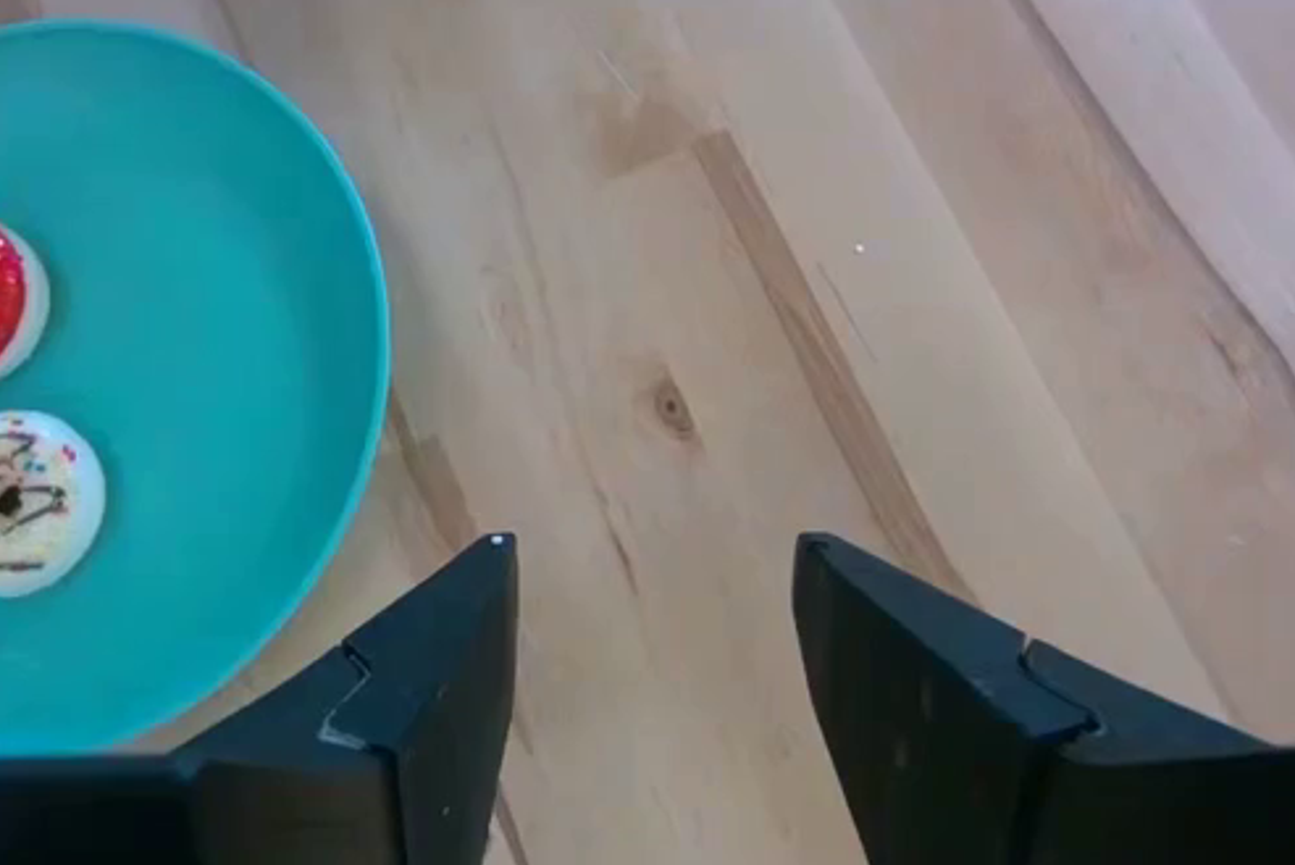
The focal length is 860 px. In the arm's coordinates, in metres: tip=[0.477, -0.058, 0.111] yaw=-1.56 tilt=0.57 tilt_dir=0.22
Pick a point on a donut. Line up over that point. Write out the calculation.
Donut: pixel (3, 508)
Spot straight below the gripper: (692, 598)
Offset right in the picture ~ -0.175 m
Offset up in the picture ~ 0.023 m
Picture right, in the arm's axes = (cos(yaw), sin(yaw)) = (cos(-1.56), sin(-1.56)) = (0.011, -1.000)
Picture up, in the arm's axes = (-sin(yaw), cos(yaw)) = (1.000, 0.011)
Move = offset right * picture right + offset up * picture up = -0.175 * (0.011, -1.000) + 0.023 * (1.000, 0.011) = (0.021, 0.175) m
New position = tip + move = (0.477, -0.058) + (0.021, 0.175) = (0.498, 0.117) m
Distance to move = sqrt(0.021**2 + 0.175**2) = 0.176 m
Lined up already (within 0.02 m)? 0.176 >= 0.02, so no
